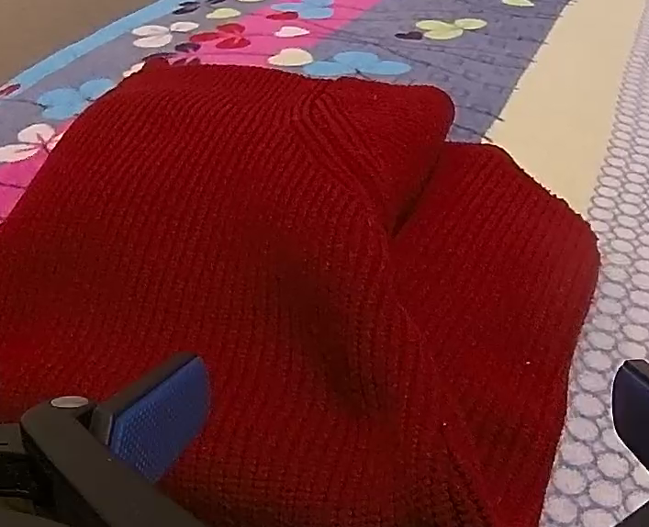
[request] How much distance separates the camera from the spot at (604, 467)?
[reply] 25.6 centimetres or so.
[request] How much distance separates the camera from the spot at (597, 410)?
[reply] 28.1 centimetres or so.
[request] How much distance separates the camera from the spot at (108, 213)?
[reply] 28.0 centimetres or so.
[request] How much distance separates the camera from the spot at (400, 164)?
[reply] 30.8 centimetres or so.
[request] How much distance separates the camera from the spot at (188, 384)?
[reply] 12.5 centimetres or so.
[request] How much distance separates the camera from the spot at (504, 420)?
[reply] 22.3 centimetres or so.
